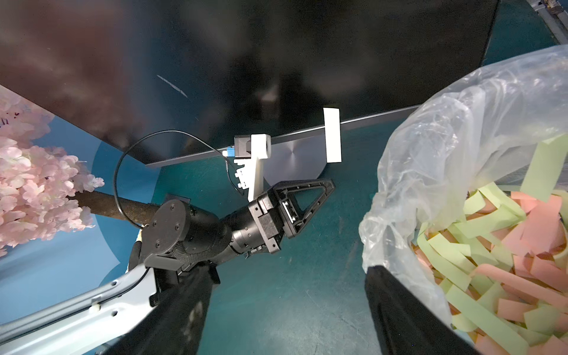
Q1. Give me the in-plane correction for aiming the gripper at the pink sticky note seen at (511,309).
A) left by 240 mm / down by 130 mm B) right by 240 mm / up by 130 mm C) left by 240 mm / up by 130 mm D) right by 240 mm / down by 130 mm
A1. D

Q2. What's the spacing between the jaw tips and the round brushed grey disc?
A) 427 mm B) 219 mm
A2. A

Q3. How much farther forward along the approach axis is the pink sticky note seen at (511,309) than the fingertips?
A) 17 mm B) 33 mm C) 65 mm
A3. C

